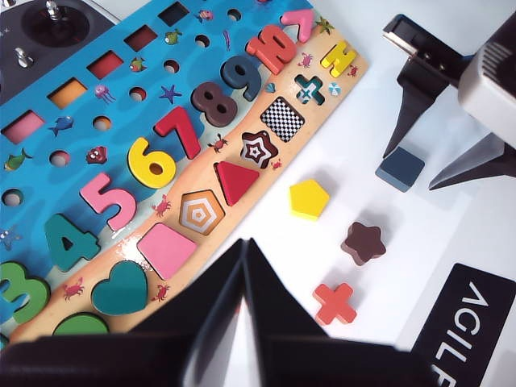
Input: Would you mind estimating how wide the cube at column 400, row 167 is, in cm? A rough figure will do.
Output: 3 centimetres.
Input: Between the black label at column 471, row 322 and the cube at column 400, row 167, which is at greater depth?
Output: The cube.
